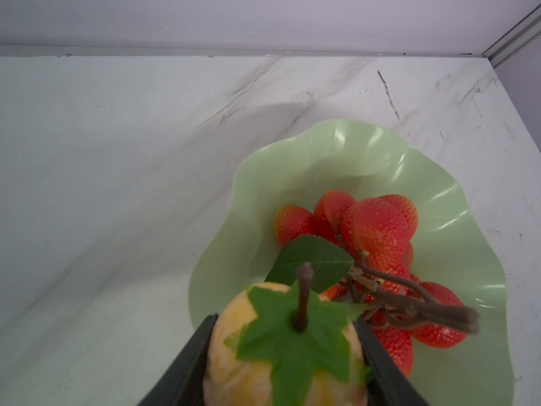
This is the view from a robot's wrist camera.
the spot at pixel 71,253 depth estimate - 6.5 in
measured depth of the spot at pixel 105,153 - 7.4 in
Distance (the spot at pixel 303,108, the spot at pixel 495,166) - 11.8 in
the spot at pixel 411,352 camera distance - 5.4 in
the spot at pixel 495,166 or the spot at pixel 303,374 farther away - The spot at pixel 495,166
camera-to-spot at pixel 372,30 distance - 12.0 in
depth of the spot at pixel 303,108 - 9.7 in
